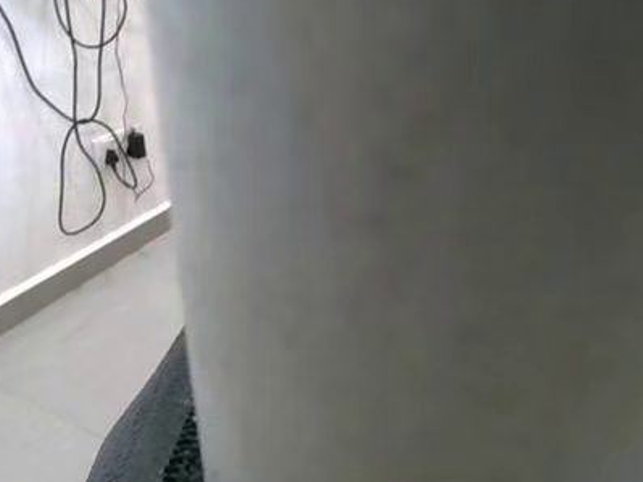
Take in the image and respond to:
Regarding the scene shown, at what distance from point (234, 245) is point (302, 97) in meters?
0.014

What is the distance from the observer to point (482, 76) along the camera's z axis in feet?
0.140

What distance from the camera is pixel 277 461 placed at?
2.24 inches

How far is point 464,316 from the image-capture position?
4.9 centimetres

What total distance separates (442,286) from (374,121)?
0.51 inches

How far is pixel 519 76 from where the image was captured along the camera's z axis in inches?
1.67

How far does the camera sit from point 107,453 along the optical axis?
0.067 metres

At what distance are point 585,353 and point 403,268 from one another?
0.015m

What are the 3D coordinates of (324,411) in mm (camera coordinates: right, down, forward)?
(0, 14, 54)

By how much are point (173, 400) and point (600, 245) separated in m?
0.044

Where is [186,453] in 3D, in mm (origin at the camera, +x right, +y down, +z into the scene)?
(-13, 20, 64)

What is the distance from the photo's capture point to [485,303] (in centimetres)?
4.8

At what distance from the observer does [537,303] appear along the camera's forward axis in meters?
0.048

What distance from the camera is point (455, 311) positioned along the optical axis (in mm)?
49

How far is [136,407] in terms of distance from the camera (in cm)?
9.3

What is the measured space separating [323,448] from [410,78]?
0.102 ft

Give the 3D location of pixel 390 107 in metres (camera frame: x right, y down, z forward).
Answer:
(0.005, -0.009, 0.044)
